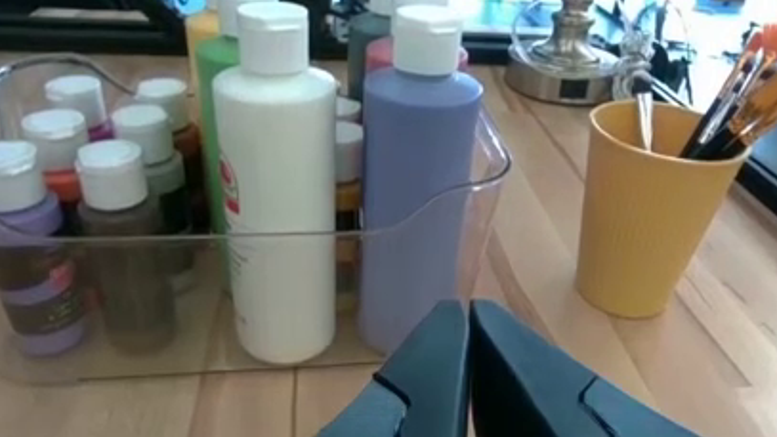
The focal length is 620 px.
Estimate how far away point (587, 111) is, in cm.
64.0
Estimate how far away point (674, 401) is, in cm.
30.3
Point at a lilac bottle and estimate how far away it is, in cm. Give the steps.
Pixel: (420, 96)
Endpoints: (366, 176), (465, 183)
Apparent size = √((465 - 366)² + (183 - 176)²) = 99 px
Physical size ≈ 4.2 cm
Depth = focal length × physical size / apparent size = 620 × 4.2 / 99 = 26.3 cm
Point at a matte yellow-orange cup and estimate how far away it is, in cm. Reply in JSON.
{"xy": [655, 193], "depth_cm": 30.2}
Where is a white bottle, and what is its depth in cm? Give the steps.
Pixel: (273, 94)
Endpoints: (224, 183), (333, 183)
Apparent size = 333 - 224 = 109 px
Physical size ≈ 4.4 cm
Depth = focal length × physical size / apparent size = 620 × 4.4 / 109 = 25.0 cm
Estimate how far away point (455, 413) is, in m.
0.066
